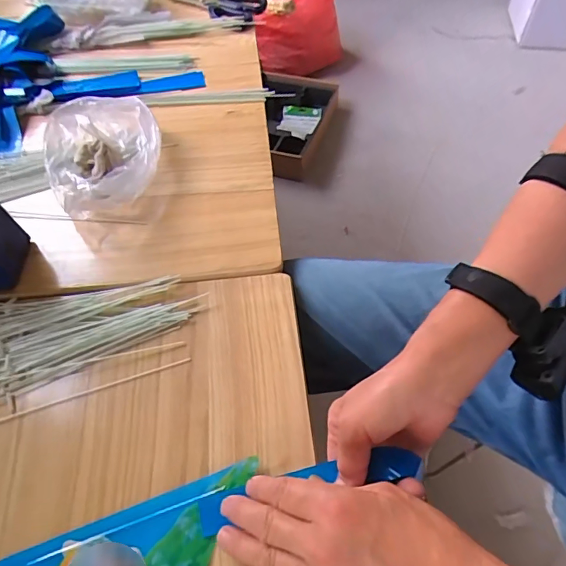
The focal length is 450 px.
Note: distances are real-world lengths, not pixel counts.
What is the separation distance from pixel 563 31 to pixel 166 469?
171.5 centimetres

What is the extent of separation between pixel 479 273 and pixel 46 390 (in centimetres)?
37.5

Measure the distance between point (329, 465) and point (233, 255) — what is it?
0.23 meters

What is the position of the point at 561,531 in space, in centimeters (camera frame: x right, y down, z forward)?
(26.5, 23.7, 42.3)

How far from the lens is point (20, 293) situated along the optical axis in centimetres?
45.4

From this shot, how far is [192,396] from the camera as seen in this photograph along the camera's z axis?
1.296 ft

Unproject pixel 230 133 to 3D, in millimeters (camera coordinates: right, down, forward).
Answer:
(-69, -195, 581)

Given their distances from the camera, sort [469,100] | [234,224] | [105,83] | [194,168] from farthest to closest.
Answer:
[469,100], [105,83], [194,168], [234,224]

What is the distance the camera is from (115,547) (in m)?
0.33

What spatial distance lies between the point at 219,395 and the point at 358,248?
0.83 m

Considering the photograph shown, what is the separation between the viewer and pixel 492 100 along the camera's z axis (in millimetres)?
1371

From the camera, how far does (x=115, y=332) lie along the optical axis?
42.4cm

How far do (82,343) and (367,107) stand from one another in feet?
3.95

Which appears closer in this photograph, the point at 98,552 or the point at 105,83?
the point at 98,552

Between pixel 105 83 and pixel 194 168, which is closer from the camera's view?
pixel 194 168

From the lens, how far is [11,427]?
1.254 feet

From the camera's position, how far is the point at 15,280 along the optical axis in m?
0.46

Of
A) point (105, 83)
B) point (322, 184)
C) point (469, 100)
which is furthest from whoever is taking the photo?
point (469, 100)

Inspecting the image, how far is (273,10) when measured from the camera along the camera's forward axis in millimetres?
1231

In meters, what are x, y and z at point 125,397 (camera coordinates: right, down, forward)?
(-0.141, 0.102, 0.397)

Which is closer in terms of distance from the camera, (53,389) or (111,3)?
(53,389)

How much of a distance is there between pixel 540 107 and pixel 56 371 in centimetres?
146.7

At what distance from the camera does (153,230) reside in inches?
19.57
